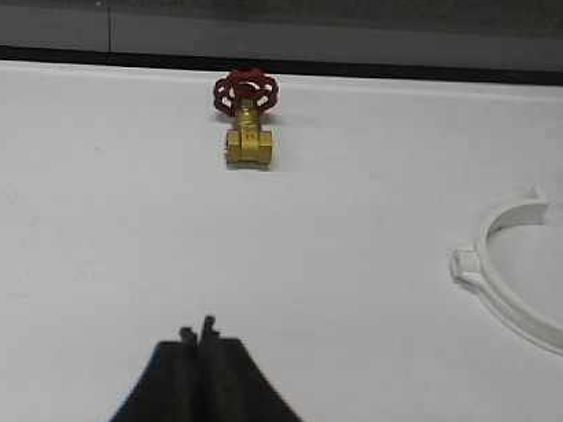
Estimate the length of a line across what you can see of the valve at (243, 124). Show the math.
Real size ≈ 7.5 cm
Opposite edges: (242, 166), (246, 70)
Size in the image = √((246 - 242)² + (166 - 70)²) = 96 px
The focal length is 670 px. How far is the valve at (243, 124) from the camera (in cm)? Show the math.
Distance = focal length · real size / size in the image = 670 · 7.5 / 96 = 52.3 cm
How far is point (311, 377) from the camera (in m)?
0.382
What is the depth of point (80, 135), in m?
0.526
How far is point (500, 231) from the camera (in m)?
0.475
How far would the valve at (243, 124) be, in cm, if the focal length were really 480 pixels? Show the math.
Distance = focal length · real size / size in the image = 480 · 7.5 / 96 = 37.5 cm
